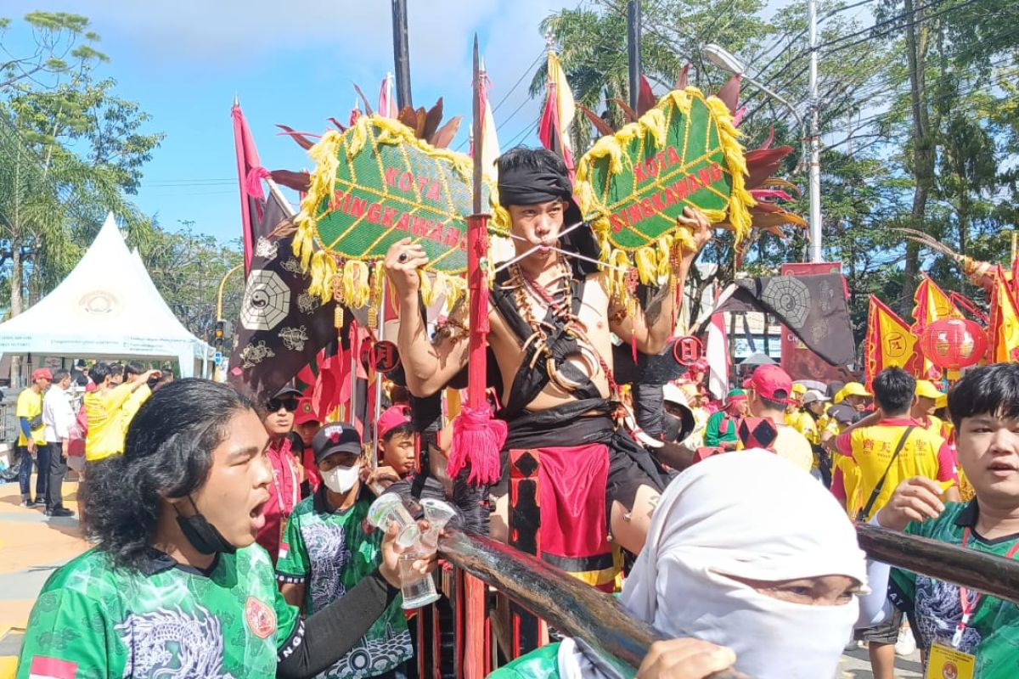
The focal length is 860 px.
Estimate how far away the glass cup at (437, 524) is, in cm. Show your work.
Edge pixels: (435, 499), (435, 551)
True size ≈ 12.6 cm
Apparent size = 551 − 499 = 52 px
Distance from the camera = focal length × true size ÷ apparent size = 860 × 12.6 ÷ 52 = 208.4 cm
